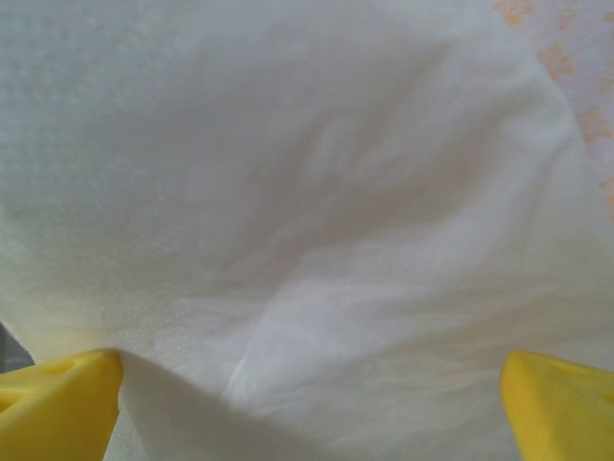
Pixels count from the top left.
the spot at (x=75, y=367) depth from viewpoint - 79 mm
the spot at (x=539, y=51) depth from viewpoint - 492 mm
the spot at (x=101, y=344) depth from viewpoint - 94 mm
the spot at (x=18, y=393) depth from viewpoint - 70 mm
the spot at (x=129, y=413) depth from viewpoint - 97 mm
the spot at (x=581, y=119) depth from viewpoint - 475 mm
